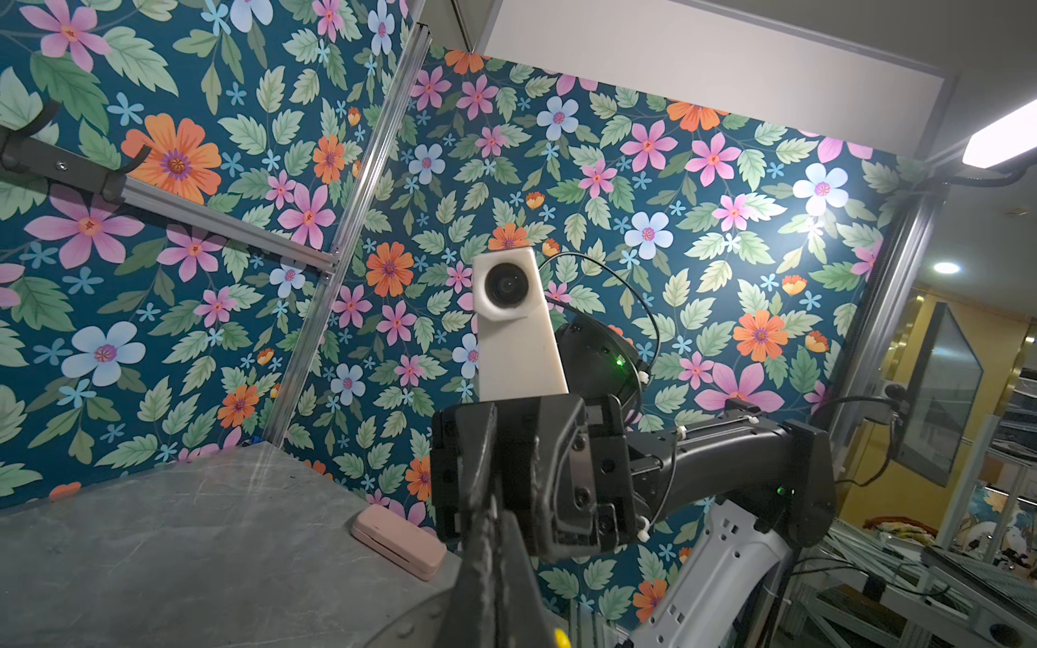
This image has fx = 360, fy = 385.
Question: Range to the pink case (millimetres)? A rough figure will do. Format: JSON
Answer: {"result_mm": 628}

Question: Before I go further, how long is the pink case (millimetres)? A rough figure will do. Format: JSON
Answer: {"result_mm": 163}

